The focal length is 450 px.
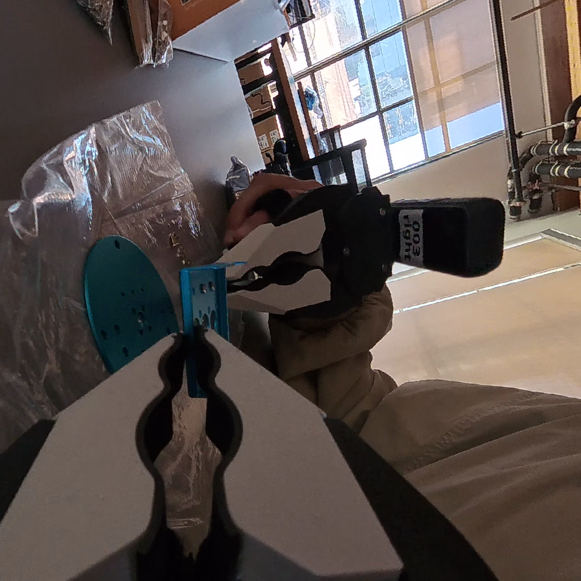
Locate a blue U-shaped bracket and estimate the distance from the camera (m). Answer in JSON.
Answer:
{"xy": [205, 304], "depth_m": 0.159}

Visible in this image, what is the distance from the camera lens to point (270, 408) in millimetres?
97

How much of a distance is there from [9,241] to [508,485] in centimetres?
32.3

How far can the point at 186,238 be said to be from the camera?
0.974 feet

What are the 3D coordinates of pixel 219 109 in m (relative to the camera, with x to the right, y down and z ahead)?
(-0.085, -0.189, 0.523)

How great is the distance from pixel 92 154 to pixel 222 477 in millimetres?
175

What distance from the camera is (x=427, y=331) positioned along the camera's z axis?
4.186 m

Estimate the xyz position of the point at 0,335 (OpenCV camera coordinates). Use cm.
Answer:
(-8.3, 1.2, 11.4)

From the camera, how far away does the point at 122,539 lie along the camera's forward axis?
0.195 feet

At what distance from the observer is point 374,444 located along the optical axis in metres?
0.398

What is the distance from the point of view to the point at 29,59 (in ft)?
0.586

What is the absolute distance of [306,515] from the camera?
0.071m

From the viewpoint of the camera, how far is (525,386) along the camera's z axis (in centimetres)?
300.0
